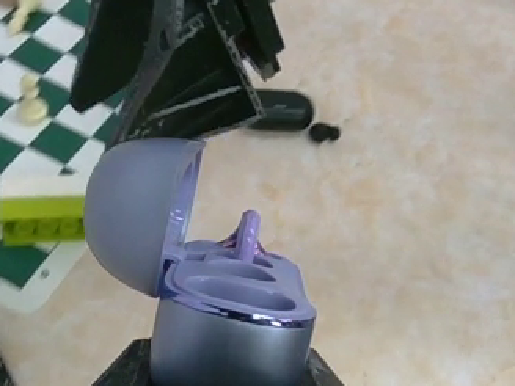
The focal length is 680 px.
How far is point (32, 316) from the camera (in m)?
0.471
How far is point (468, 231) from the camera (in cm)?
56.4
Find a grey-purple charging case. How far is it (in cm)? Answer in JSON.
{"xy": [236, 314], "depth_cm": 10.6}
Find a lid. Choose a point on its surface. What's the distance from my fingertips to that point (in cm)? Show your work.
Where the fingertips would meet: at (221, 364), depth: about 14.9 cm
Lid: at (143, 174), depth: about 10.9 cm
Ahead = object depth - fingertip depth = 10.9 - 14.9 = -4.0 cm
Right of the fingertips: about -1.3 cm
Down from the fingertips: about -3.6 cm
Total distance = sqrt(ahead^2 + right^2 + down^2) = sqrt((-4.0)^2 + (-1.3)^2 + (-3.6)^2) = 5.5 cm
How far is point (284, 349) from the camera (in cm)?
10.9
